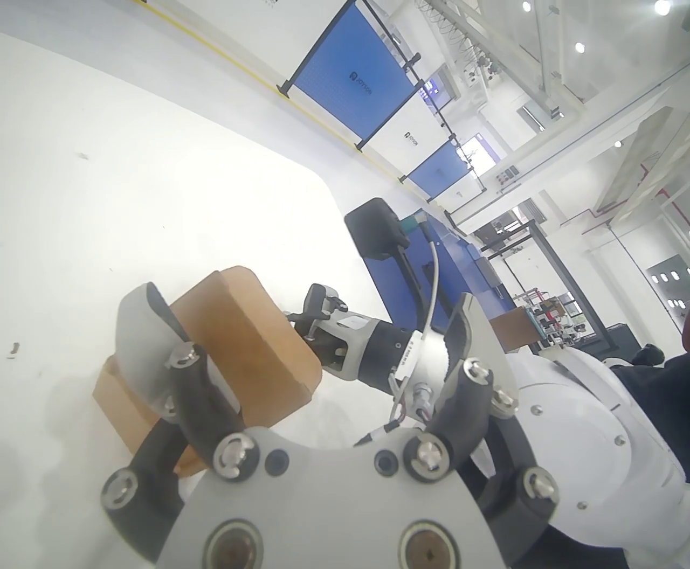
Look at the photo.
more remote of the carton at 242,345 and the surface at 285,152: surface at 285,152
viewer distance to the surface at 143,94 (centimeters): 35.7
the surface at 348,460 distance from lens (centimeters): 5.8
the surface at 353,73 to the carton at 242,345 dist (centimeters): 360.8
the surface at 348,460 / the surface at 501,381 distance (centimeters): 5.9
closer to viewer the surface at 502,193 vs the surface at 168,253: surface at 168,253
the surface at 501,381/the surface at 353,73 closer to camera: surface at 501,381
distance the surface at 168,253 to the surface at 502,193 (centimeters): 650.4
